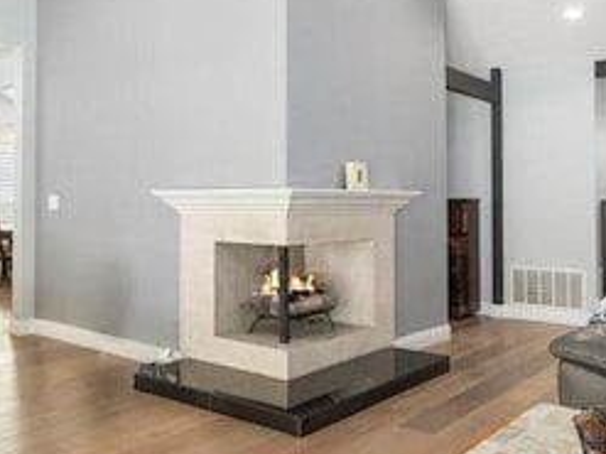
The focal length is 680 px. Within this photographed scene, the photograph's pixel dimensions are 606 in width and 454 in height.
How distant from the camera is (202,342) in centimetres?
420

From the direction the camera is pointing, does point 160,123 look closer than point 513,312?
Yes

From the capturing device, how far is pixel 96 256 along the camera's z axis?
4.93 m

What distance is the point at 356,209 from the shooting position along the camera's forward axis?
14.5 ft

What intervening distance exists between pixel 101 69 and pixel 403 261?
8.81 ft

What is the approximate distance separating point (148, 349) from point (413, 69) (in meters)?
2.90

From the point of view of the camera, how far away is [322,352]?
421cm

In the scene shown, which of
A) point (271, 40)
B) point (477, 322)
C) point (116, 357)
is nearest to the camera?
point (271, 40)

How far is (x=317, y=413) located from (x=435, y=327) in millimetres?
2429

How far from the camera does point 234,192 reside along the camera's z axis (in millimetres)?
3901

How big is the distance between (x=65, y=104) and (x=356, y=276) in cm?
259

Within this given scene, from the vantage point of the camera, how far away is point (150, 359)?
460cm

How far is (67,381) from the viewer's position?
405 centimetres

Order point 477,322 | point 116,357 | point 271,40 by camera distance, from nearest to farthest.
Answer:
1. point 271,40
2. point 116,357
3. point 477,322

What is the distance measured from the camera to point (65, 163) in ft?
16.8

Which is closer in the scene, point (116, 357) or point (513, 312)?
point (116, 357)

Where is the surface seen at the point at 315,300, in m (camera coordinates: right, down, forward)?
(0.04, 0.47, 4.48)

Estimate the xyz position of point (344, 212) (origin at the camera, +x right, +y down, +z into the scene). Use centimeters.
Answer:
(22, -10, 430)

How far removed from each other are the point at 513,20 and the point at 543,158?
4.67 feet

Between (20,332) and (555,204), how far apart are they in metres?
5.10

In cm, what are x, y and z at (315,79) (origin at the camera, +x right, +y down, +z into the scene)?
(5, -91, 420)

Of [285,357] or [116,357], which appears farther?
[116,357]

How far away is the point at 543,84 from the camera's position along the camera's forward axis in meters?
7.07
